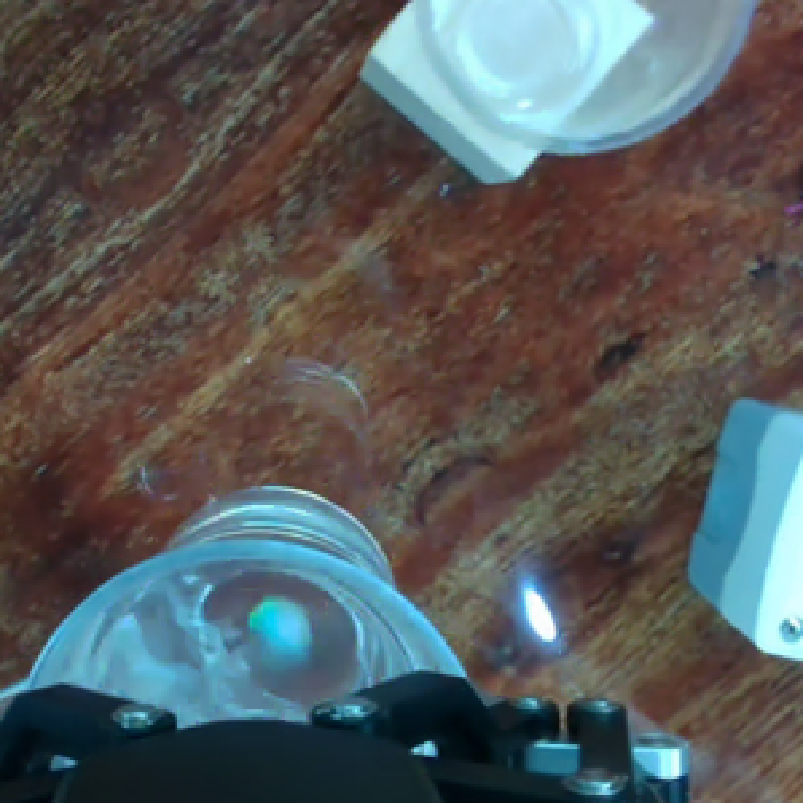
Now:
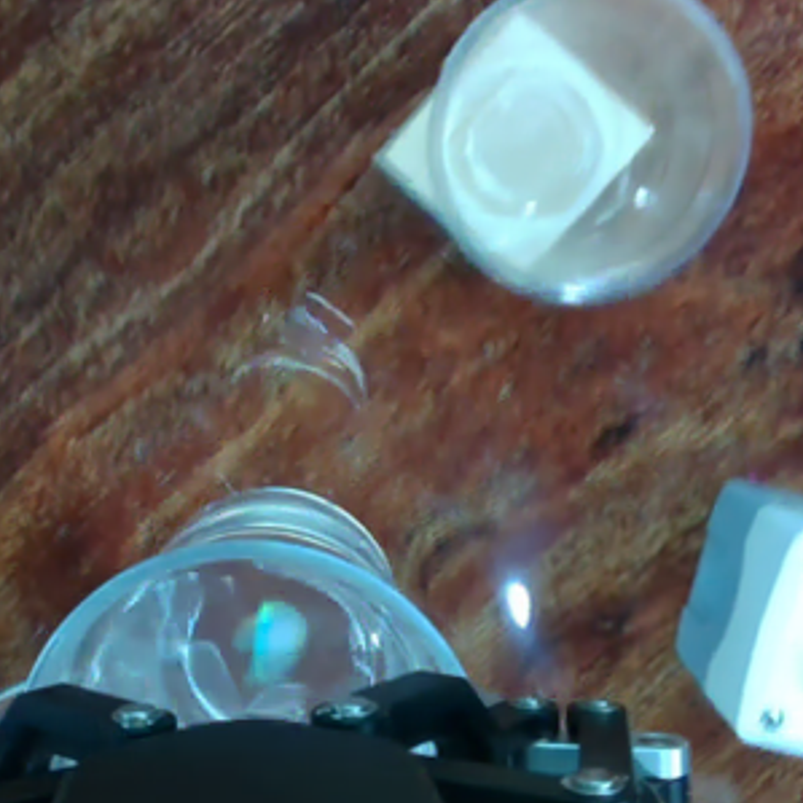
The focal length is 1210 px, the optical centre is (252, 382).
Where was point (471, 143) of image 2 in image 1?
[463, 36]
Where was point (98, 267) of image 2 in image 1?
[75, 193]
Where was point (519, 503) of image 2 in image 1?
[520, 428]
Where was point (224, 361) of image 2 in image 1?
[208, 287]
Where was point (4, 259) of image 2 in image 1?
out of view
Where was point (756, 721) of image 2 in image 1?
[775, 630]
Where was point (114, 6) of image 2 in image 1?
out of view
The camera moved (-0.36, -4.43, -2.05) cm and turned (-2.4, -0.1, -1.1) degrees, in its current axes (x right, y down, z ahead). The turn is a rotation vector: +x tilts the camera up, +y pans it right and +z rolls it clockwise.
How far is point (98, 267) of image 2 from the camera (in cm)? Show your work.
In image 1: (75, 193)
Lens distortion: small
With the camera's turn undone = (75, 193) rotated by (2.4, 0.1, 1.1) degrees = (80, 137)
Disparity in y = 137 - 267 = -130 px
Pixels from centre = 137 - 382 = -245 px
Depth = (focal length · move down - pixels from centre · move ahead) / disparity = (1210 · (-4.43) - (-245) · (-2.05)) / (-130) = (-5360.3 - 502.25) / (-130) = -5862.55 / (-130) = 45.1 cm
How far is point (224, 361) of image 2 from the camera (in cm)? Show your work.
In image 1: (208, 287)
Lens distortion: small
With the camera's turn undone = (208, 287) rotated by (2.4, 0.1, 1.1) degrees = (212, 235)
Disparity in y = 235 - 361 = -126 px
Pixels from centre = 235 - 382 = -147 px
Depth = (focal length · move down - pixels from centre · move ahead) / disparity = (1210 · (-4.43) - (-147) · (-2.05)) / (-126) = (-5360.3 - 301.35) / (-126) = -5661.65 / (-126) = 44.9 cm
